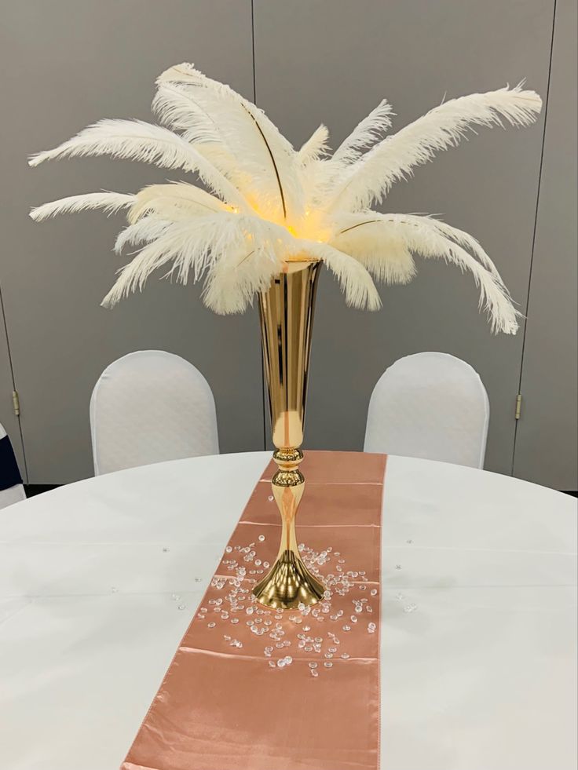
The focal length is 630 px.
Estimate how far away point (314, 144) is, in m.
1.119
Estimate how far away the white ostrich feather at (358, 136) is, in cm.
109.2
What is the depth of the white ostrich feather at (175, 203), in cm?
92.7
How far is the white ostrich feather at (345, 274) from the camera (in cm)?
89.6
